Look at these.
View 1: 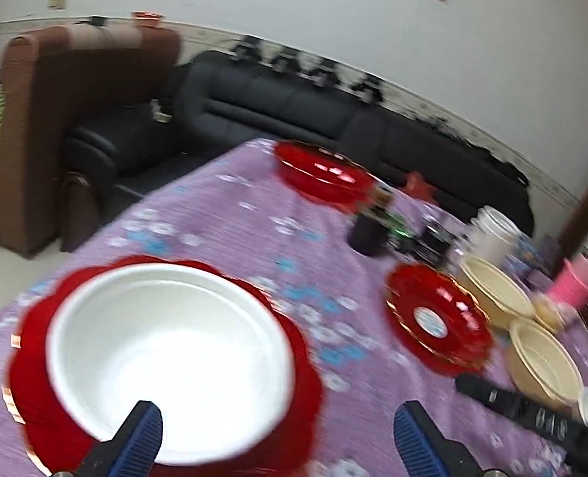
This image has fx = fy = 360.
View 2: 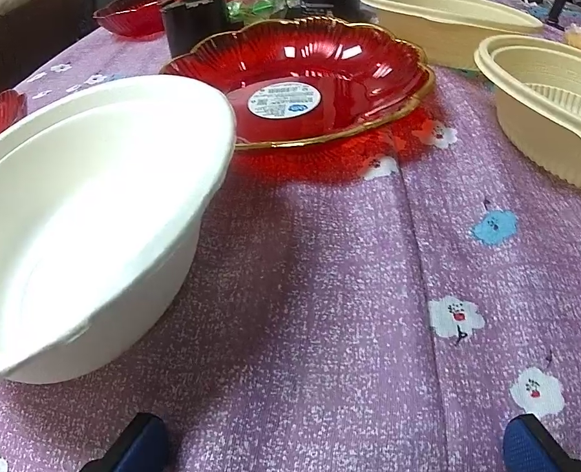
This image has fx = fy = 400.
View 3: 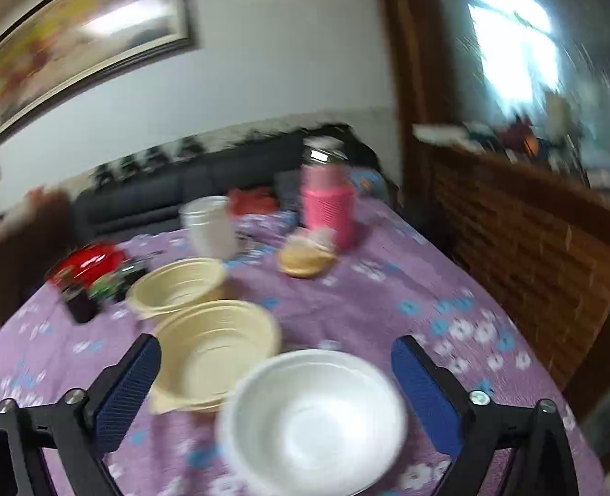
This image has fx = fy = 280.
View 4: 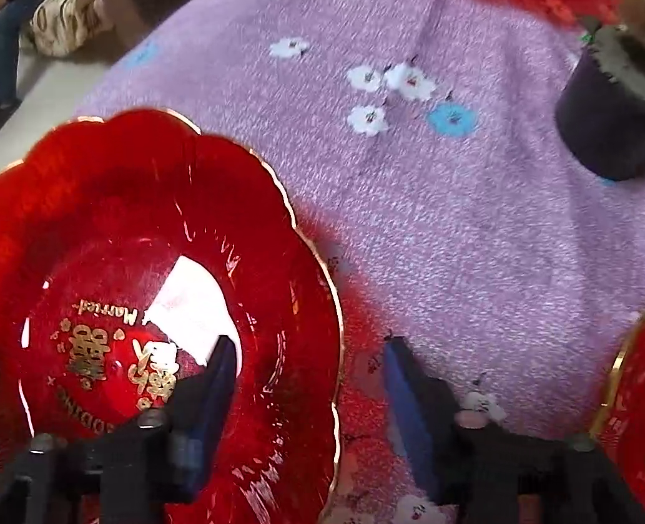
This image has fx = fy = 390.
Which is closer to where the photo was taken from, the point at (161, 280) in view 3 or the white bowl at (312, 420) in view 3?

the white bowl at (312, 420) in view 3

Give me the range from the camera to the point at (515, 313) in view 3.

about 0.707 meters

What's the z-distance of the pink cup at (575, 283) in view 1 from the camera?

about 0.545 meters

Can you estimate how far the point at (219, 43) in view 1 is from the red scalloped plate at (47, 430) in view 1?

about 1.918 meters

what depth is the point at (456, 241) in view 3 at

about 1.100 meters

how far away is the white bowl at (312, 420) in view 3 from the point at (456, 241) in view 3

about 1.115 meters

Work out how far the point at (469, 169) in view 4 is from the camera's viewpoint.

about 0.156 meters

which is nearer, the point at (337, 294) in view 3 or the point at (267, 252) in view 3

the point at (337, 294) in view 3

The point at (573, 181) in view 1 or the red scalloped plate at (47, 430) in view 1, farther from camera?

the point at (573, 181) in view 1

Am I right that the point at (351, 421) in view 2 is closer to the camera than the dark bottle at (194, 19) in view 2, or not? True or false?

true

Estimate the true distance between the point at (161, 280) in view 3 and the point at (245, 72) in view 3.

about 1.486 meters

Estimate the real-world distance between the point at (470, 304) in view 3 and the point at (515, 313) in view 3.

about 0.647 meters

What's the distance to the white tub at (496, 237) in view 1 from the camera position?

about 0.580 meters

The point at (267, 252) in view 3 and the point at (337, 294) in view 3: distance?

about 0.181 meters

